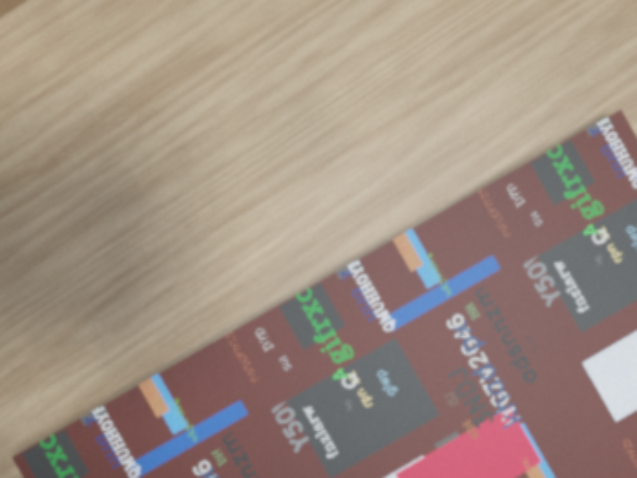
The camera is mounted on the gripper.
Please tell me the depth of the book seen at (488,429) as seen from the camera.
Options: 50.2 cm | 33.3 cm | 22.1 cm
22.1 cm
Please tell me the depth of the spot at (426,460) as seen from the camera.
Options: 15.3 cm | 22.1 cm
22.1 cm
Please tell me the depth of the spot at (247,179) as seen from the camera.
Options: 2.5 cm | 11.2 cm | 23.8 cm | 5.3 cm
23.8 cm
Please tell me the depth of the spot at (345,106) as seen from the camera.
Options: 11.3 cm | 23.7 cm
23.7 cm
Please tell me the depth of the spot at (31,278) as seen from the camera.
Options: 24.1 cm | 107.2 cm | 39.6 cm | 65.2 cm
24.1 cm
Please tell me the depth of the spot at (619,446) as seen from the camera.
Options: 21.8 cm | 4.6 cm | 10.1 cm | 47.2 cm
21.8 cm
